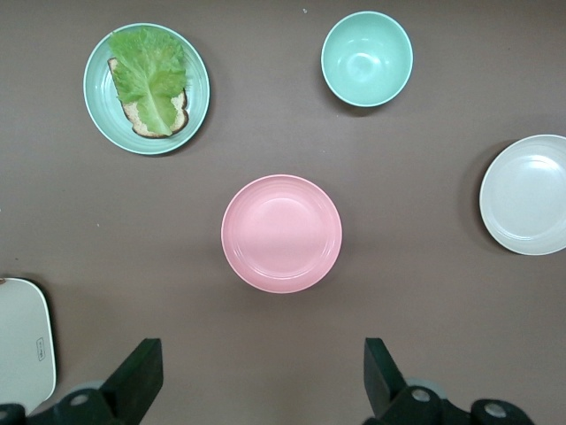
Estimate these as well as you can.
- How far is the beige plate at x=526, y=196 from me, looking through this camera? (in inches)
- I'd estimate 22 in.
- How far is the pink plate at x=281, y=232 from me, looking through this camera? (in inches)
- I'd estimate 23 in.
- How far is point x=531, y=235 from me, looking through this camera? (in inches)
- I'd estimate 22 in.
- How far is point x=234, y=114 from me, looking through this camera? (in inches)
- I'd estimate 22 in.
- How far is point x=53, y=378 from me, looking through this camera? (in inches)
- I'd estimate 24 in.
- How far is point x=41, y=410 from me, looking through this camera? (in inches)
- I'd estimate 25 in.
